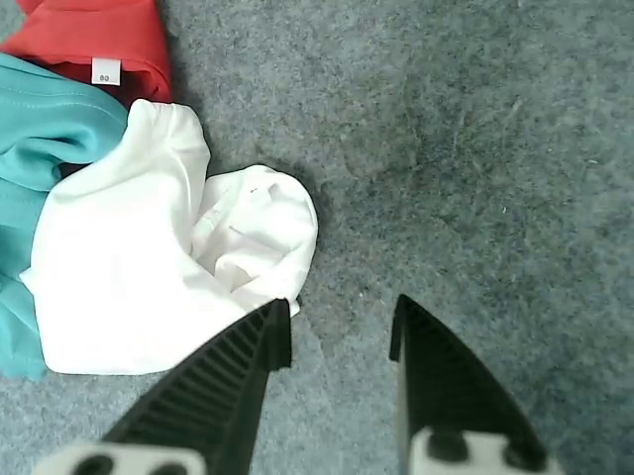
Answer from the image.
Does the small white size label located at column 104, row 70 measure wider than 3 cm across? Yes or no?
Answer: No.
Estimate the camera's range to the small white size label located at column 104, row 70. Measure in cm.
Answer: 22.4 cm.
